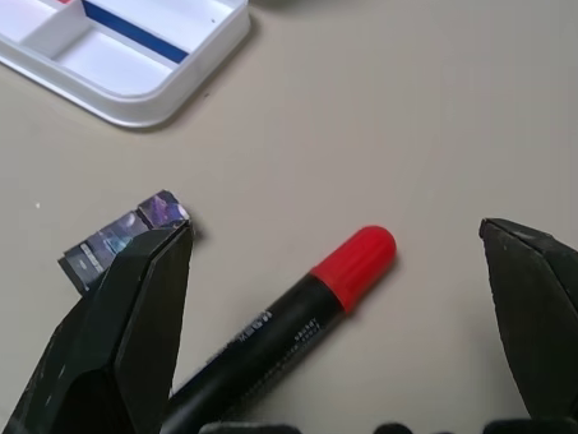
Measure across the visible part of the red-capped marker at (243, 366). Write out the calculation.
Physical size ~ 1.6 cm
Edges: (225, 347), (263, 387)
Size in pixels = sqrt((263 - 225)**2 + (387 - 347)**2) = 55 px
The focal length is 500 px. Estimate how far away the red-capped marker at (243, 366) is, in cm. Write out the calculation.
Distance = focal length * physical size / size in pixels = 500 * 1.6 / 55 = 14.5 cm
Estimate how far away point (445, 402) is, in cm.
15.8
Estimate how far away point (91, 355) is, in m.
0.076
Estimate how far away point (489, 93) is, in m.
0.221
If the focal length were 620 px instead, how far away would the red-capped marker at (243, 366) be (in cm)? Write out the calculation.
Distance = focal length * physical size / size in pixels = 620 * 1.6 / 55 = 18.0 cm
